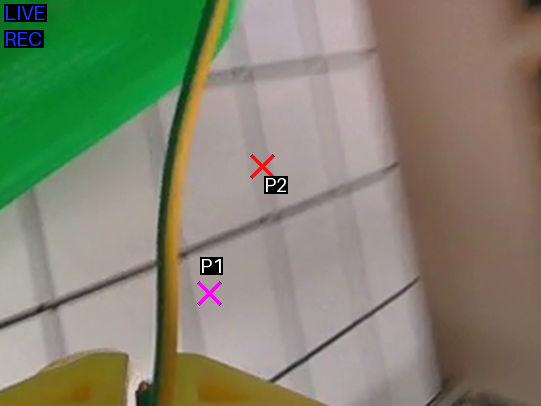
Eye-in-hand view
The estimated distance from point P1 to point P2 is 10 cm.
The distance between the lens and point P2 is 53 cm.
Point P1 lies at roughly 47 cm from the camera.
